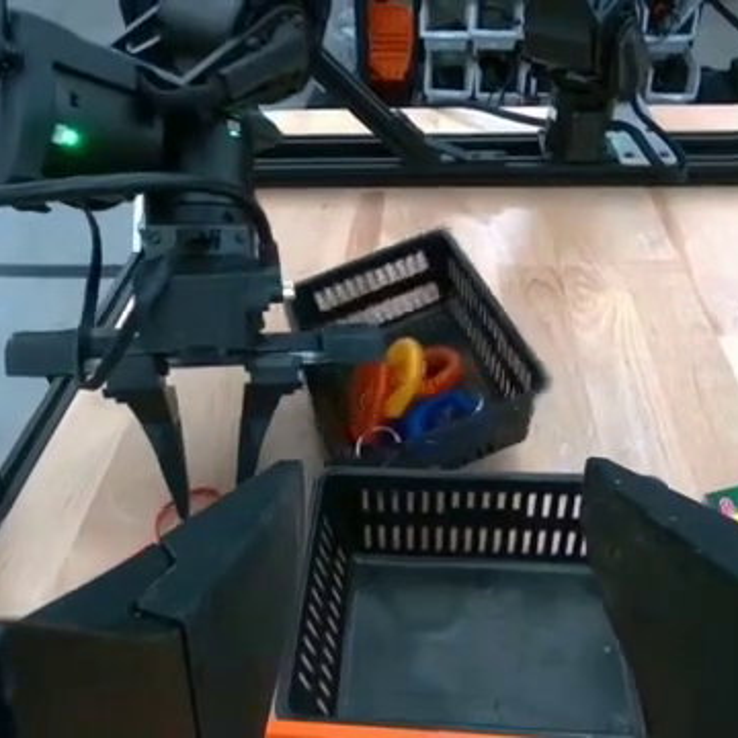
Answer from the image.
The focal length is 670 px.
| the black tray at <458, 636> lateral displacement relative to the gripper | Right: 2.6 centimeters |
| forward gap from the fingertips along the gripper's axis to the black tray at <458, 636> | 14.2 centimeters |
